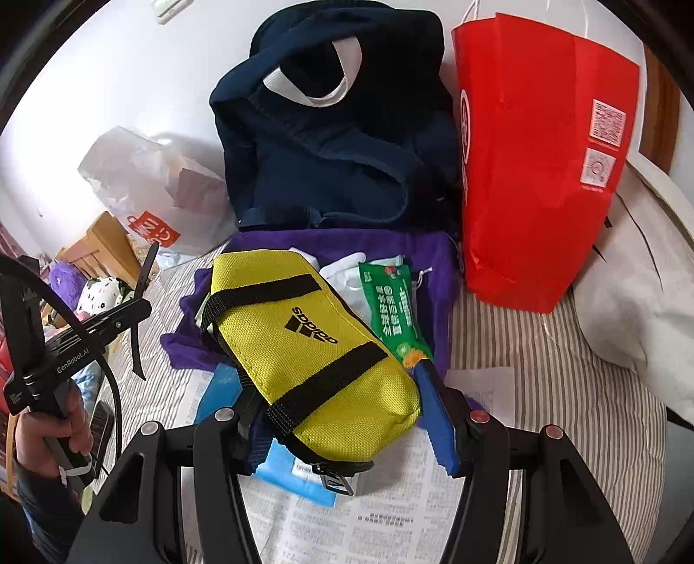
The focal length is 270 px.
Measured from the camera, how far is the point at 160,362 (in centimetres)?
33.2

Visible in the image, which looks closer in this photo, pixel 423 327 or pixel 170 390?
pixel 423 327

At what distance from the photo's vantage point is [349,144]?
0.279 metres

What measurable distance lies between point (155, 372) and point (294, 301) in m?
0.372

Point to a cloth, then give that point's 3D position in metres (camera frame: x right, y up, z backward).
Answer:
[330,143], at (-0.027, 0.181, -0.282)

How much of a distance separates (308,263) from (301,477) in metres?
0.151

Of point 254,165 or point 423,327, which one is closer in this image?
point 423,327

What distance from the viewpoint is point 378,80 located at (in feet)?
0.782

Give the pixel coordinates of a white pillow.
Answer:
(637, 303)

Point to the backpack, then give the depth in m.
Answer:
(406, 101), 0.263 m

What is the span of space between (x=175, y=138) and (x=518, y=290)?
0.678 m

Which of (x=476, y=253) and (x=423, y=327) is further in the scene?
(x=423, y=327)

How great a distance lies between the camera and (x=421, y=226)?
1.015 feet

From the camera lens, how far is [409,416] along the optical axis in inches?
3.61

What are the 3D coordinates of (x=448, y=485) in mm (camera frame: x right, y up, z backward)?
(82, -163, -176)

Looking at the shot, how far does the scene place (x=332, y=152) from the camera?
0.912 feet

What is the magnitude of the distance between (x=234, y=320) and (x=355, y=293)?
0.603 feet

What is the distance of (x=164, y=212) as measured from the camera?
0.350 meters

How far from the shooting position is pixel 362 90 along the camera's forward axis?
247mm

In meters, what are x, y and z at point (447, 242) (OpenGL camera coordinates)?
(0.111, 0.061, -0.294)
